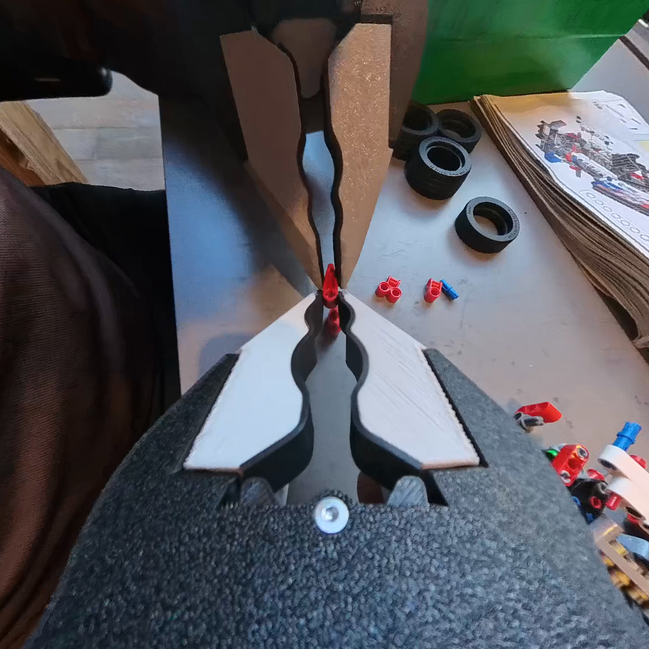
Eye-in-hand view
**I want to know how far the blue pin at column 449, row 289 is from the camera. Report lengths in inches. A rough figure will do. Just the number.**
8

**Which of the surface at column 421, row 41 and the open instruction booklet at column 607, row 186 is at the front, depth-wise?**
surface at column 421, row 41

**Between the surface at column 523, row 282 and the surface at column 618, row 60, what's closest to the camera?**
surface at column 523, row 282

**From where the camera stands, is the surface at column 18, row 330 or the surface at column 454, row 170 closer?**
surface at column 18, row 330

